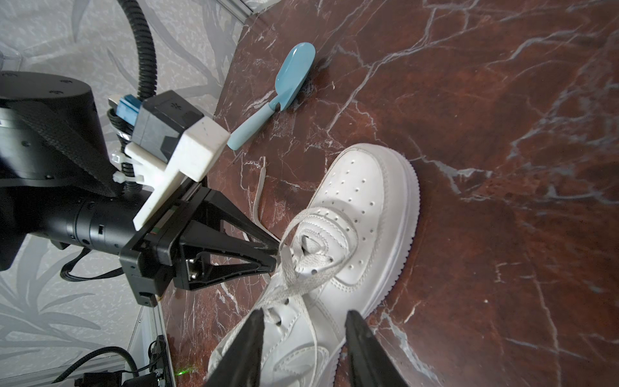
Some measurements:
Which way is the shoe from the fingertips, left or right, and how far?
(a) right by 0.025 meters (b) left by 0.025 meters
a
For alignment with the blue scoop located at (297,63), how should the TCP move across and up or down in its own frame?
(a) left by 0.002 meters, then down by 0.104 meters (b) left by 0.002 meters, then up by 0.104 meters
b
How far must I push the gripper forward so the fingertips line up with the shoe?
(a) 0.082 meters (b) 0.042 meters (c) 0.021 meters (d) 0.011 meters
b
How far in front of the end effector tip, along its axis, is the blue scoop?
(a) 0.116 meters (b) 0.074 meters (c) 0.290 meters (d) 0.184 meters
c
